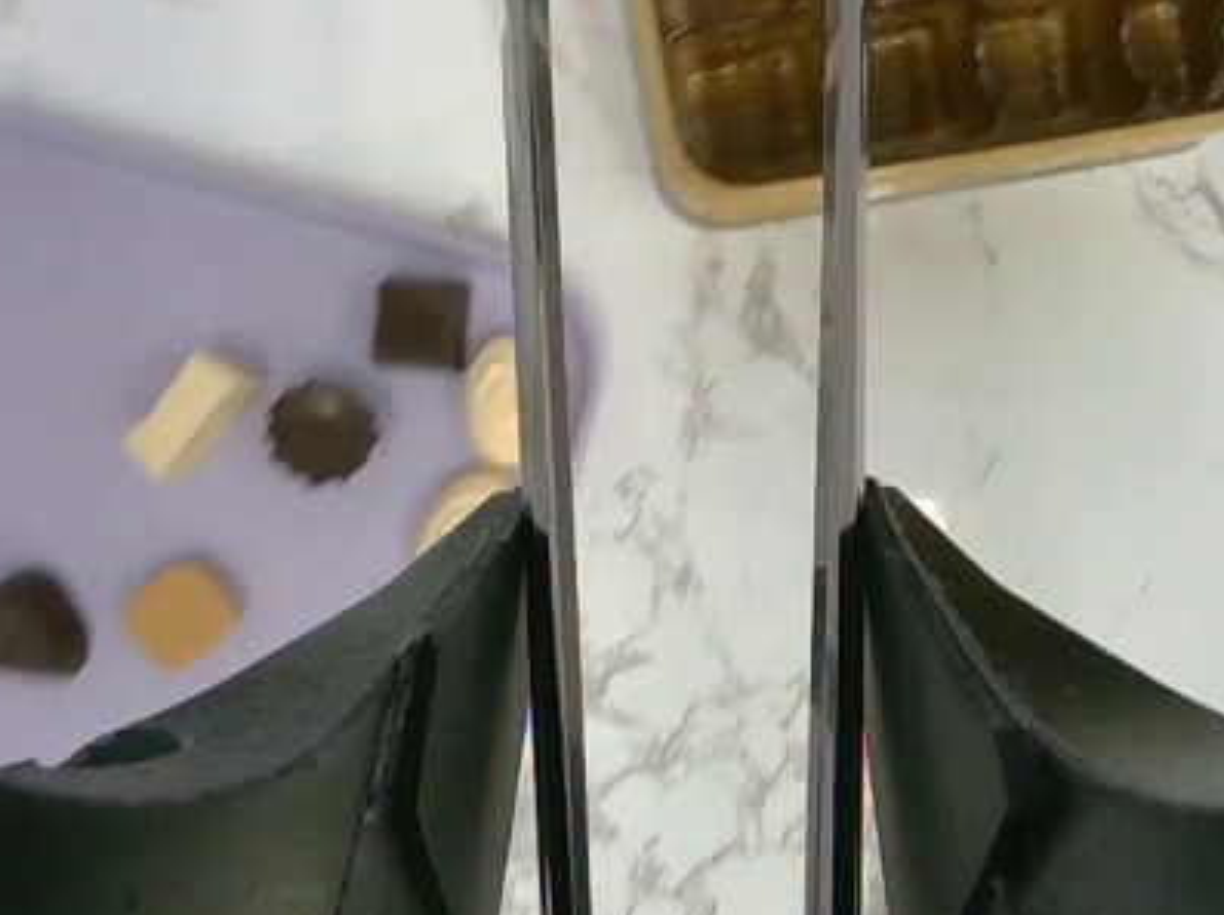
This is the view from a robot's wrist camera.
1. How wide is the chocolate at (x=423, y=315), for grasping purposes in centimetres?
The width across the chocolate at (x=423, y=315) works out to 2.5 centimeters.
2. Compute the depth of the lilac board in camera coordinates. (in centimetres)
Seen from the camera, the lilac board lies at a depth of 34.9 centimeters.
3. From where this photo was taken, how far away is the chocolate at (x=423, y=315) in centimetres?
The distance between the camera and the chocolate at (x=423, y=315) comes out to 34.6 centimeters.
